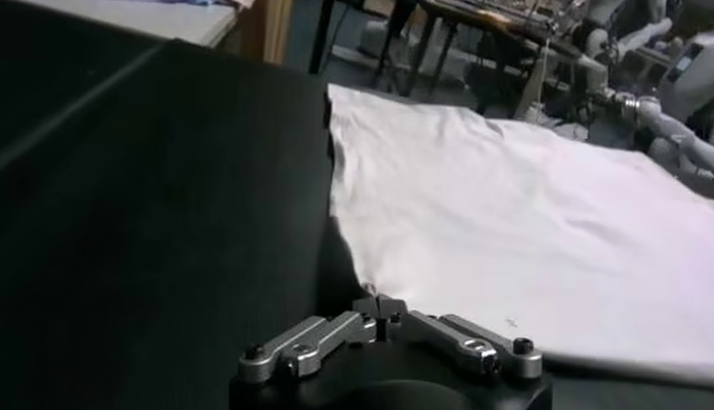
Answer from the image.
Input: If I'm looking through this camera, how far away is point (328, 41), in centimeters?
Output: 383.8 centimeters, roughly.
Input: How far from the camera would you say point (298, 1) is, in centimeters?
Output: Roughly 479.5 centimeters from the viewpoint.
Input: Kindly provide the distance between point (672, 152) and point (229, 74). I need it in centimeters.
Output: They're about 187.4 centimeters apart.
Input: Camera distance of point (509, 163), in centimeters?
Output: Maybe 51.4 centimeters.
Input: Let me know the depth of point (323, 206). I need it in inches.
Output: Its depth is about 13.7 inches.
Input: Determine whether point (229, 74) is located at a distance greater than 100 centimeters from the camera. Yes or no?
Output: no
